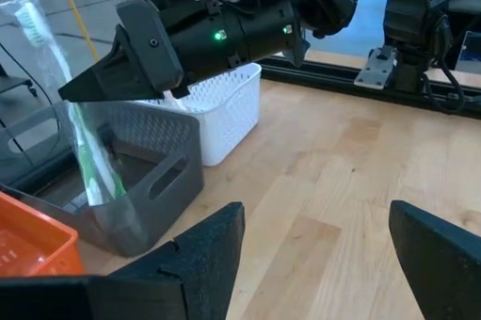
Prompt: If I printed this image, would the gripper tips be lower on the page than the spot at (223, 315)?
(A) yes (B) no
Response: B

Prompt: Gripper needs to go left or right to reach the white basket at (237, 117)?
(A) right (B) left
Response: B

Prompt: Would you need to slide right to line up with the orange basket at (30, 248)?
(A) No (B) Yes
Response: A

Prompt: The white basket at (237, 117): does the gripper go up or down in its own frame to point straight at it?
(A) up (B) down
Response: B

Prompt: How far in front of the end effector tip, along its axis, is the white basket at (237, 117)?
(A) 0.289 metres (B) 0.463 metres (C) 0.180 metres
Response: A

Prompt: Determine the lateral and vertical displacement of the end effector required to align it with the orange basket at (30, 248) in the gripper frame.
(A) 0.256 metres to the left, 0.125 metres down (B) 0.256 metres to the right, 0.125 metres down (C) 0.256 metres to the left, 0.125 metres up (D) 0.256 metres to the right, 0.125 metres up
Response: A

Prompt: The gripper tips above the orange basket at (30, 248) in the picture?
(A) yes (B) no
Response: A

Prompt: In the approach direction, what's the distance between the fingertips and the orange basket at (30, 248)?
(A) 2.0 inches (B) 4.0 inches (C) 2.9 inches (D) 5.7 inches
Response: D

